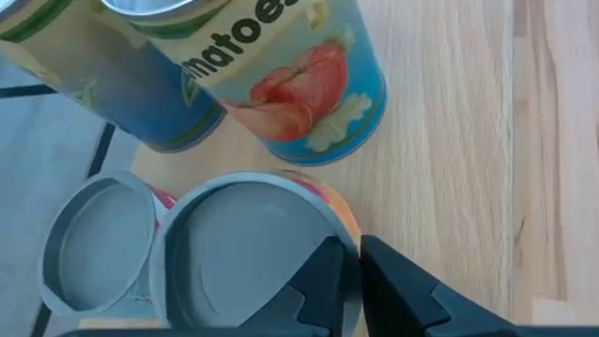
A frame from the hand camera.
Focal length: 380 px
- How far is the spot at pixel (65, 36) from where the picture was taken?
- about 137 mm
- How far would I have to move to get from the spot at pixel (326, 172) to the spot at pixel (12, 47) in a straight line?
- about 125 mm
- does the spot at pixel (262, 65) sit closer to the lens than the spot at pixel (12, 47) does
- yes
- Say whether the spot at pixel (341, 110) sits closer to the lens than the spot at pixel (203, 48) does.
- no
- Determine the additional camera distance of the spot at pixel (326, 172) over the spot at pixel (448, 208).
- about 26 mm
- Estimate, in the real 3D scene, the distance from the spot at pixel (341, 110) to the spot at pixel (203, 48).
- about 58 mm
